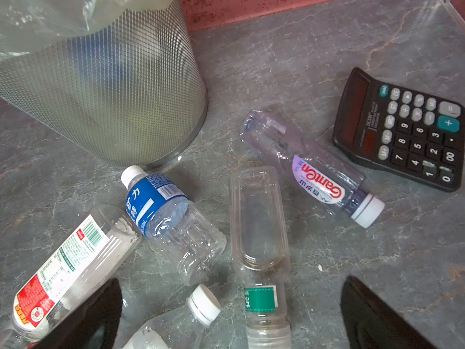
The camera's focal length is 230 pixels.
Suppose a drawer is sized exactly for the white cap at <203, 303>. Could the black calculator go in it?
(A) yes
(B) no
(B)
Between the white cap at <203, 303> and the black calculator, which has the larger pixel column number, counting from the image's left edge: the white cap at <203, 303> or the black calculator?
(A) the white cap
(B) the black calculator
(B)
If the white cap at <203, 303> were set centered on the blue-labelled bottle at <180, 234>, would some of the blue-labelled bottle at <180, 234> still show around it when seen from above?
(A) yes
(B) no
(A)
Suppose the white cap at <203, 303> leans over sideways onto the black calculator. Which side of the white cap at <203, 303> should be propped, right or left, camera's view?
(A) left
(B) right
(B)
